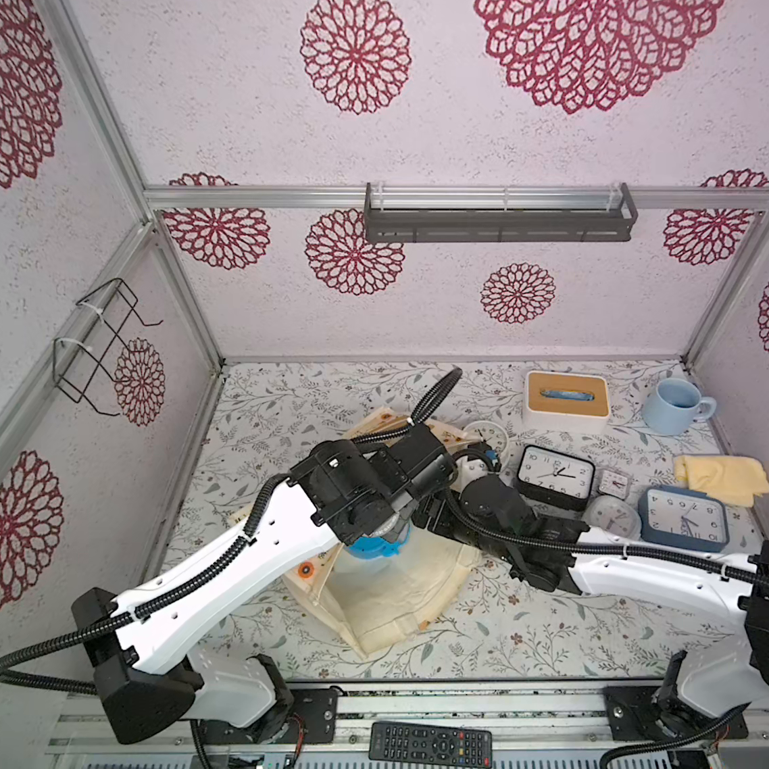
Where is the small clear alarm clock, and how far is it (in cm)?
(613, 483), 99.1 cm
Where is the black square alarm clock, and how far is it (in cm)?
(557, 478), 99.7 cm
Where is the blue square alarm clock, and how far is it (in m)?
(696, 522), 0.931 m
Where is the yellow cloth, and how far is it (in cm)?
(734, 479), 99.4 cm
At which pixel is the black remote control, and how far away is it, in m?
(422, 744), 0.716 m
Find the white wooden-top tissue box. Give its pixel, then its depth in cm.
(555, 403), 110.2 cm
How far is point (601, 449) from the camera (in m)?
1.070
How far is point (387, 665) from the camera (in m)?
0.806
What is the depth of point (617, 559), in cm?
53.9
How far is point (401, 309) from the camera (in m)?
1.168
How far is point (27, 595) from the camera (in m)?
0.700
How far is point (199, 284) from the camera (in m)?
1.103
